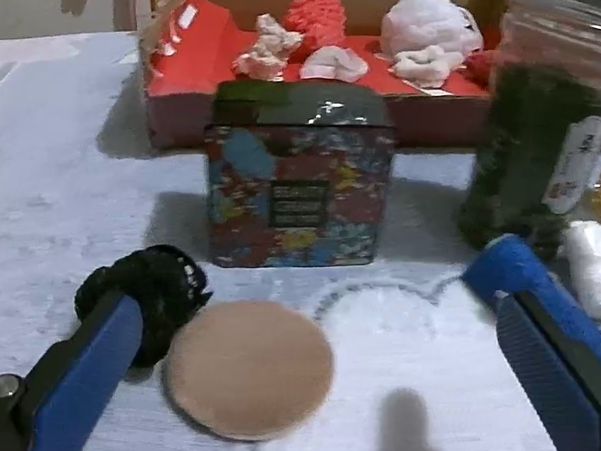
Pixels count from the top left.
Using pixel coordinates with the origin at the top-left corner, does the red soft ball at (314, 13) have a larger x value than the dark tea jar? no
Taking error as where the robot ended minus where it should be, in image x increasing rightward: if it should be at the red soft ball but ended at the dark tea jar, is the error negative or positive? positive
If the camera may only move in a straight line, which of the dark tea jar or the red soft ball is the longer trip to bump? the red soft ball
